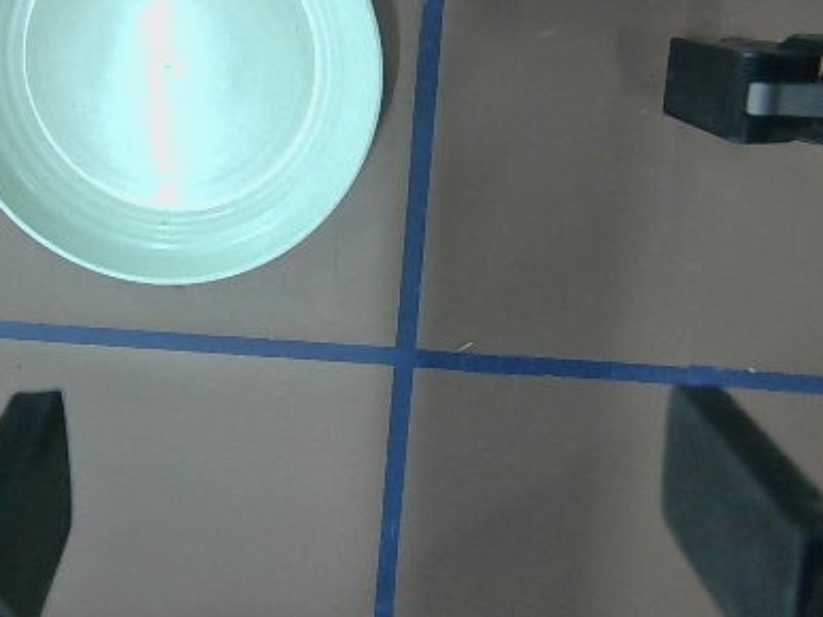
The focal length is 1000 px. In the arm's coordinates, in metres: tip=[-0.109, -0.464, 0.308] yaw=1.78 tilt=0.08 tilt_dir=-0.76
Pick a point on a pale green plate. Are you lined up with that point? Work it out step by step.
Pale green plate: pixel (160, 41)
Where the gripper would land: (376, 91)
Error right in the image ≈ -0.098 m
Error up in the image ≈ 0.021 m
Image right, in the arm's axes = (cos(yaw), sin(yaw)) = (cos(1.78), sin(1.78)) = (-0.208, 0.978)
Image up, in the arm's axes = (-sin(yaw), cos(yaw)) = (-0.978, -0.208)
Move = error right × image right + error up × image up = -0.098 × (-0.208, 0.978) + 0.021 × (-0.978, -0.208) = (0.000, -0.100) m
New position = tip + move = (-0.109, -0.464) + (0.000, -0.100) = (-0.109, -0.564) m
Distance to move = √(0.000² + (-0.100)²) = 0.100 m
Lined up (within 0.02 m)? 0.100 ≥ 0.02, so no
